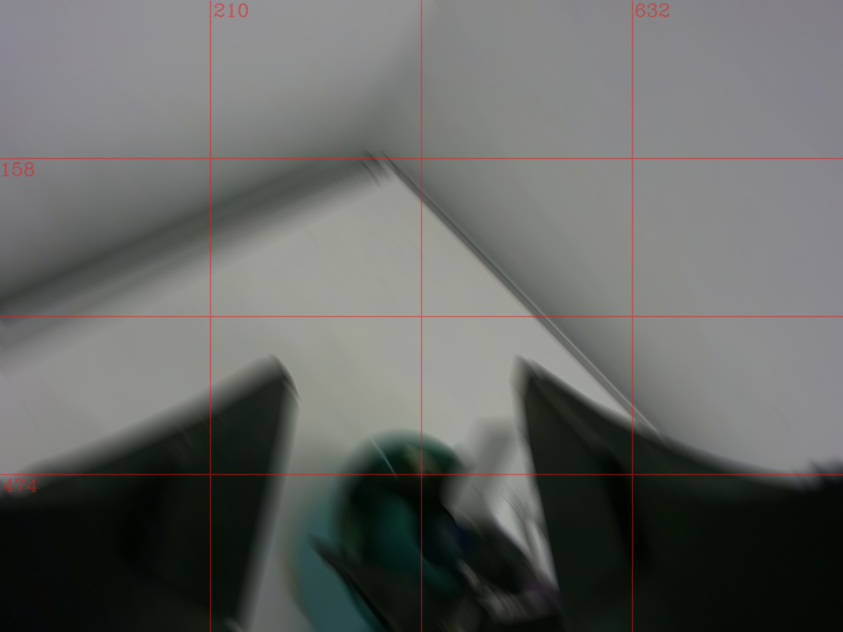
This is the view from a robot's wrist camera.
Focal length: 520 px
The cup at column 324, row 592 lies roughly 261 mm from the fingertips.
